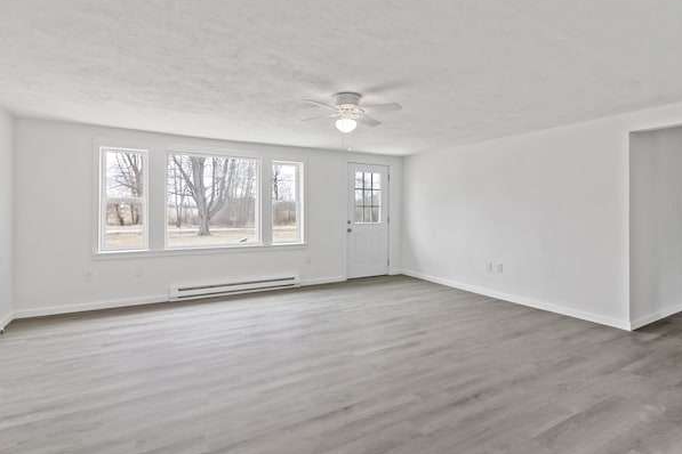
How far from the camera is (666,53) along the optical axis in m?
2.49

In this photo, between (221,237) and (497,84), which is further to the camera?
(221,237)

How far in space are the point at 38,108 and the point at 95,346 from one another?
2.61 meters

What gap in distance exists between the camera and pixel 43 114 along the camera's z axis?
407 cm

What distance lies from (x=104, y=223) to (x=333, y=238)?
3.47 meters

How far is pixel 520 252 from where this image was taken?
5.04 metres

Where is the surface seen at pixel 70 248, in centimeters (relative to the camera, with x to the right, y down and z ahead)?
(-342, 27, 452)

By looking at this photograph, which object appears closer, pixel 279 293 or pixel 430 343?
pixel 430 343

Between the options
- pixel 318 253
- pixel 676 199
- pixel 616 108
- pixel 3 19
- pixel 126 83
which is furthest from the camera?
pixel 318 253

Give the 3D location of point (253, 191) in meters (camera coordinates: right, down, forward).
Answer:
(-1.44, -0.59, 5.87)

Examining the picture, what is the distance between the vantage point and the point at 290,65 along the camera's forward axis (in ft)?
8.80

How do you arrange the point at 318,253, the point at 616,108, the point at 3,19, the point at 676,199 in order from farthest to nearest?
the point at 318,253
the point at 676,199
the point at 616,108
the point at 3,19

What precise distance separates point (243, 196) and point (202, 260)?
119 cm

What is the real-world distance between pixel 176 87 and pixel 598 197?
458 cm

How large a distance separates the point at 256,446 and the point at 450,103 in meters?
3.34

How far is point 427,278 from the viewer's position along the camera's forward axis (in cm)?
662

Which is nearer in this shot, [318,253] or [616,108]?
[616,108]

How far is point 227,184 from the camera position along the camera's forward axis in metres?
5.69

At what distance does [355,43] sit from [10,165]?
4.32 meters

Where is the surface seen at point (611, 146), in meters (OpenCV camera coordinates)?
(3.00, -0.89, 4.02)

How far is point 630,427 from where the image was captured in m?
2.17

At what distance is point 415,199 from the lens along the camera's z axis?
6.94m

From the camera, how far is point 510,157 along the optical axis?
5.15 meters
